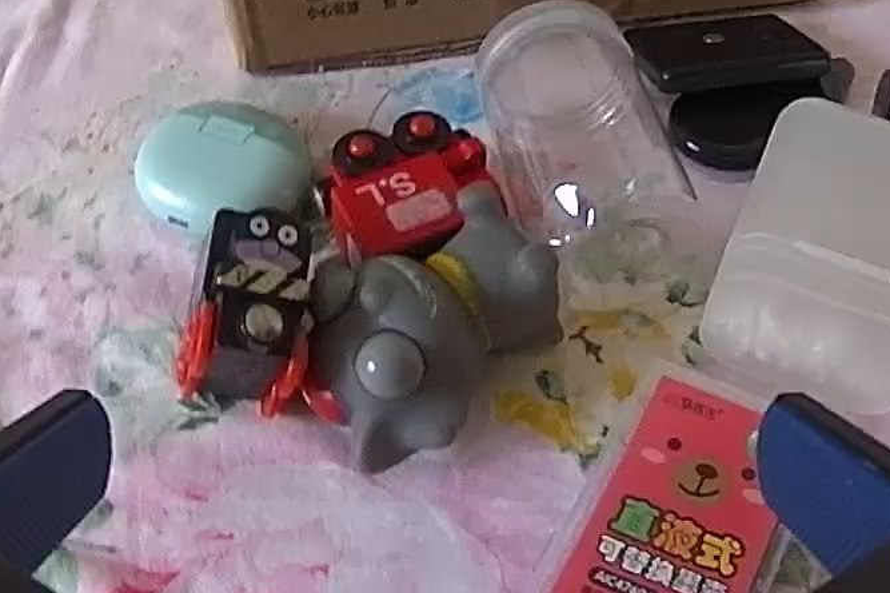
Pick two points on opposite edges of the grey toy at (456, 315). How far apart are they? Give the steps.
Real size ~ 7.5 cm
Edge pixels: (308, 397), (555, 261)
Apparent size = sqrt((555 - 308)**2 + (397 - 261)**2) = 282 px
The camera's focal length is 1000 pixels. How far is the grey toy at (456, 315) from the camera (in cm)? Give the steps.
Depth = focal length * real size / apparent size = 1000 * 7.5 / 282 = 26.6 cm
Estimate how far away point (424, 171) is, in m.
0.303
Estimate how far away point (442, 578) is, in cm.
24.0
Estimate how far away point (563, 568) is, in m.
0.231
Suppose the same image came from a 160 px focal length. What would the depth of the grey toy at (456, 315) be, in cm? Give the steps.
Depth = focal length * real size / apparent size = 160 * 7.5 / 282 = 4.3 cm
